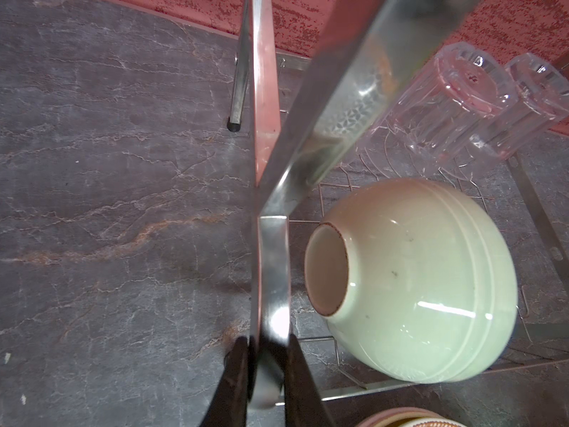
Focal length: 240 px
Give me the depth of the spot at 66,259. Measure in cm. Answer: 18.4 centimeters
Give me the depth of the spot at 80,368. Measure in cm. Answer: 16.5 centimeters
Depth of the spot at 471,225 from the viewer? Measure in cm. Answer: 11.8 centimeters
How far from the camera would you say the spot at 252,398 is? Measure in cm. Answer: 8.2 centimeters
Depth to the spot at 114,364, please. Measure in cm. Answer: 17.3 centimeters
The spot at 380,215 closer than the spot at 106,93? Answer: Yes
